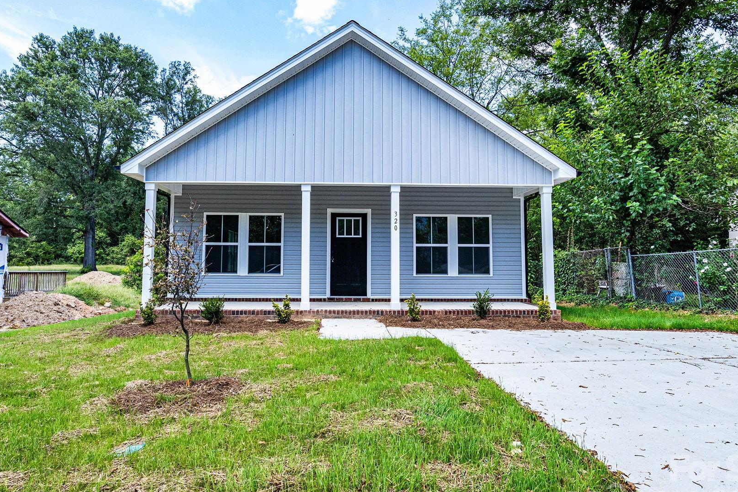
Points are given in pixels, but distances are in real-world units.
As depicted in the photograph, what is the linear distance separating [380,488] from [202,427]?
1494 mm

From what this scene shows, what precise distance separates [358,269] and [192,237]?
541 centimetres

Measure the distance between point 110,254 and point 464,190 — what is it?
30046 mm

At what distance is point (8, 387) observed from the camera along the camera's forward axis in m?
4.15

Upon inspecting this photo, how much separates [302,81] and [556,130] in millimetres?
10187

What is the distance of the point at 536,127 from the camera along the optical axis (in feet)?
73.0

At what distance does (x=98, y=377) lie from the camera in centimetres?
447

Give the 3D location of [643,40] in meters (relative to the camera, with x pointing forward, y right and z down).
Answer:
(16.54, 10.60, -8.00)

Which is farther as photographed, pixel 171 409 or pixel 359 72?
pixel 359 72

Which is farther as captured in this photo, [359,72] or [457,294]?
[457,294]

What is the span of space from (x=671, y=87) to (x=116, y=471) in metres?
13.8

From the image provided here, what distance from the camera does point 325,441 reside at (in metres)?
2.89

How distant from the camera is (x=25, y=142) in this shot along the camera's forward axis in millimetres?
24747

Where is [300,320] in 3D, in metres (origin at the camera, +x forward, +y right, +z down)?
(8.24, -1.35, 1.44)

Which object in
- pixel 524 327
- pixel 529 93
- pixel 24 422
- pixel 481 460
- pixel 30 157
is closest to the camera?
pixel 481 460

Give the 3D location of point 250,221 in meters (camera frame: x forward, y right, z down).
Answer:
(10.29, -2.95, -0.63)

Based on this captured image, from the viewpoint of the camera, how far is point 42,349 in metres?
6.06

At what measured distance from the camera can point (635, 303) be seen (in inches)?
423

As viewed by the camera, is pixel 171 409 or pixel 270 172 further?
pixel 270 172

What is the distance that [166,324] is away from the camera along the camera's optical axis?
785 centimetres

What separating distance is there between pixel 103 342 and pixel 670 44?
2075 centimetres

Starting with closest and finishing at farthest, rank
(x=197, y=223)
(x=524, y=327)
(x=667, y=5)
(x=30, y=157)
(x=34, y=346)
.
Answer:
1. (x=34, y=346)
2. (x=524, y=327)
3. (x=197, y=223)
4. (x=667, y=5)
5. (x=30, y=157)

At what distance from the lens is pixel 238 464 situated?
2.56 meters
